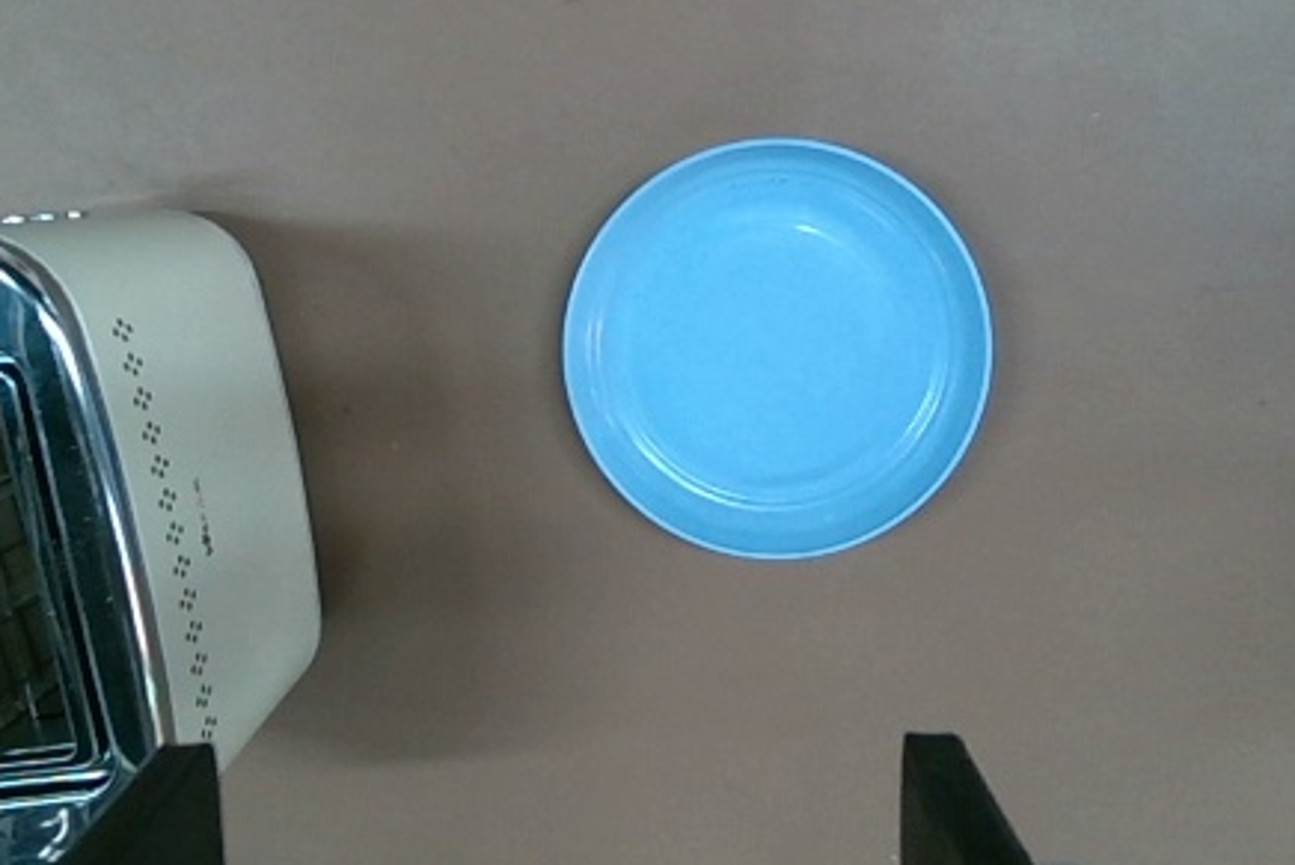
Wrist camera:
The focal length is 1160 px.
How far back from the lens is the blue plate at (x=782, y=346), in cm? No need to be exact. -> 55 centimeters.
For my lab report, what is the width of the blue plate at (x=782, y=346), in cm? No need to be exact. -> 20 centimeters.
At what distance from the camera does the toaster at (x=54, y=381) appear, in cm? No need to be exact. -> 39 centimeters.
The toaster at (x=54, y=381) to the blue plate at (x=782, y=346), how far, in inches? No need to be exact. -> 12 inches.
